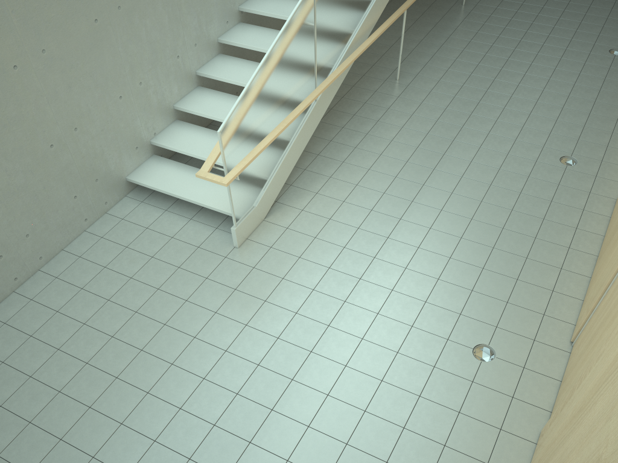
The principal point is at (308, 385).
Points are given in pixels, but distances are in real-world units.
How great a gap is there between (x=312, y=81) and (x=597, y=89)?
4.04 m

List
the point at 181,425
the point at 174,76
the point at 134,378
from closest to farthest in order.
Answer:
1. the point at 181,425
2. the point at 134,378
3. the point at 174,76

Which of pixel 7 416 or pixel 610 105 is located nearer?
pixel 7 416

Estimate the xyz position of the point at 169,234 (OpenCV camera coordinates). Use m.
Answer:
(-1.42, -1.52, 5.20)

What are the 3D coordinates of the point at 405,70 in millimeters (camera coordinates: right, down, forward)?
(1318, -4312, 7021)

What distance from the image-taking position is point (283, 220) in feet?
17.3

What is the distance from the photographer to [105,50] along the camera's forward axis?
4683 millimetres

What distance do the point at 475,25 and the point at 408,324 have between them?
617cm

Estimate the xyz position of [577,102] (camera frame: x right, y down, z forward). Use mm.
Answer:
(3369, -3546, 6439)

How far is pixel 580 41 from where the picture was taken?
24.2 ft

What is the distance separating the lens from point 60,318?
459cm

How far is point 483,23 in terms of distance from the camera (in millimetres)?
7798

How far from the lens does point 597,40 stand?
738 cm

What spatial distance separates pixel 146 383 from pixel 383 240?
2659 mm

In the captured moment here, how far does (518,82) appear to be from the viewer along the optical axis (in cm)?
677

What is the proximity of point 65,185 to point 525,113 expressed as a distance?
17.7ft

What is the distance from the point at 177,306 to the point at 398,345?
2.00 m

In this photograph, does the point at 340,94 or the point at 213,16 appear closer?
the point at 213,16

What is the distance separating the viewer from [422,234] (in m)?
5.11

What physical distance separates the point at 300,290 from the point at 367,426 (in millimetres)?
1528

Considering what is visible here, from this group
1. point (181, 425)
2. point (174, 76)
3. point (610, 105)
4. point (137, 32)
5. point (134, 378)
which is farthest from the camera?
point (610, 105)

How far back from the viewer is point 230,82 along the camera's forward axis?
5.69m

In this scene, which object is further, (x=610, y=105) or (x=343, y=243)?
(x=610, y=105)
